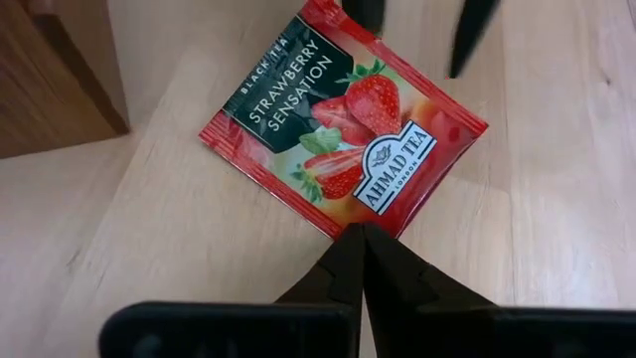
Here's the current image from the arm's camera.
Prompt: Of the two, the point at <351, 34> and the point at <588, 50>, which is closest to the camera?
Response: point at <351, 34>

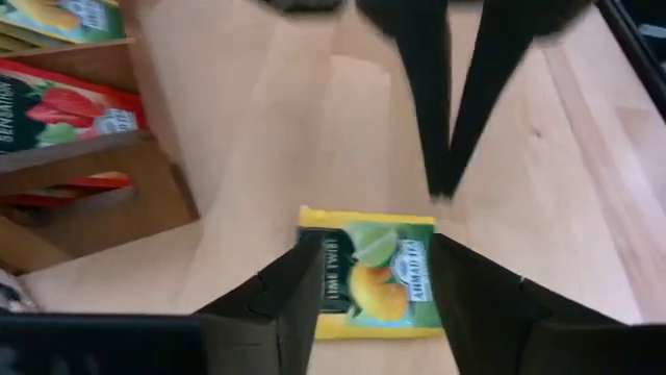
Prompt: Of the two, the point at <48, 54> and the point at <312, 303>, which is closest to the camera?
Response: point at <312, 303>

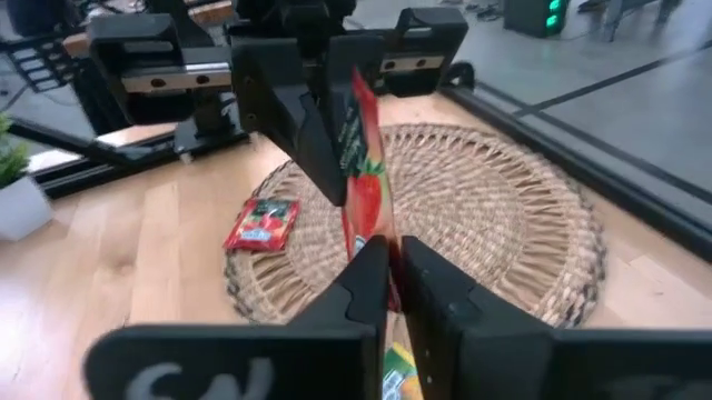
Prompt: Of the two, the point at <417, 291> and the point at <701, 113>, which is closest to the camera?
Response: point at <417, 291>

